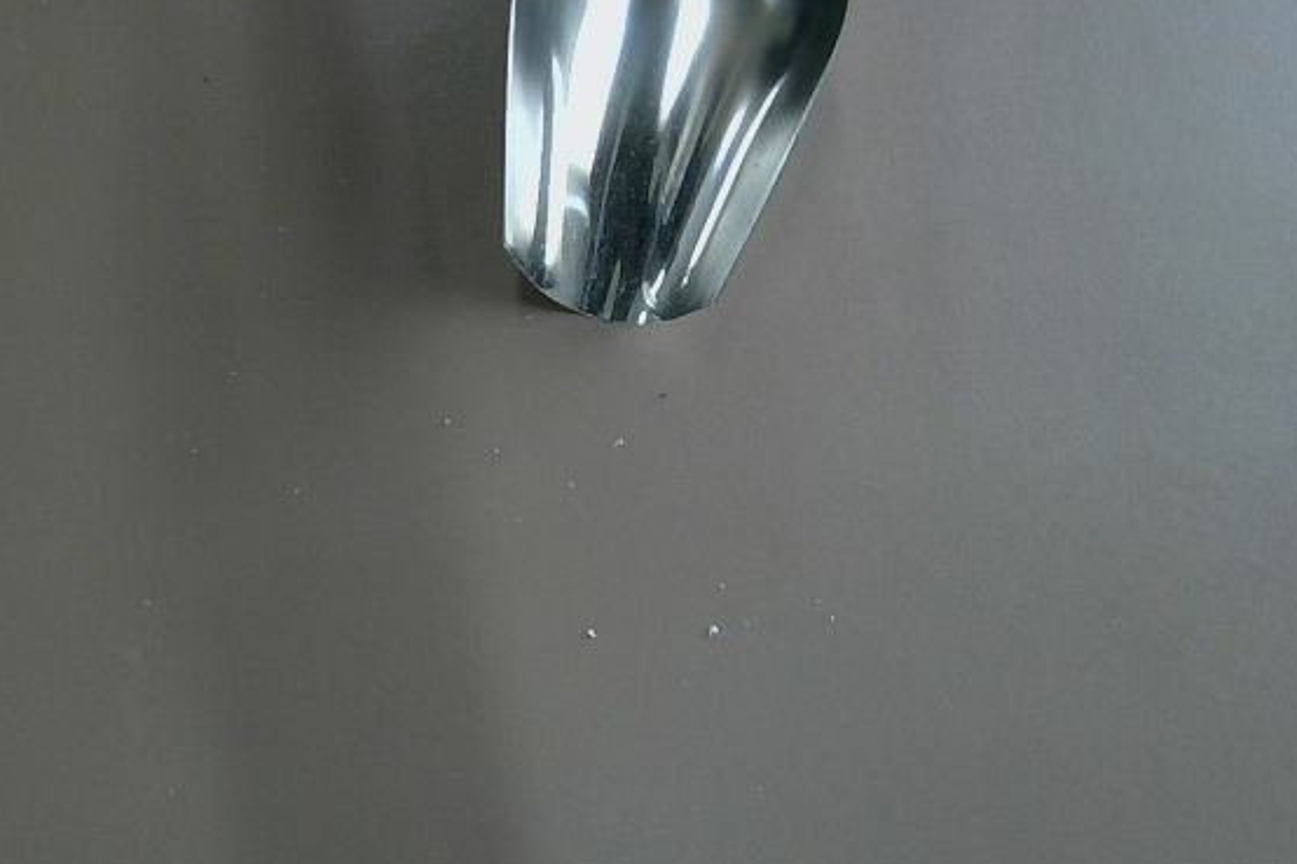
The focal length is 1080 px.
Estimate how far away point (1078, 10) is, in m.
0.349
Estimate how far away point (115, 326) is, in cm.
35.5
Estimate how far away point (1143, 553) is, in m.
0.346
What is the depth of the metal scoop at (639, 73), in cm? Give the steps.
Physical span ~ 9.2 cm
Edges: (508, 69), (817, 80)
Span in the image = sqrt((817 - 508)**2 + (80 - 69)**2) = 309 px
Depth = focal length * physical span / span in the image = 1080 * 9.2 / 309 = 32.2 cm
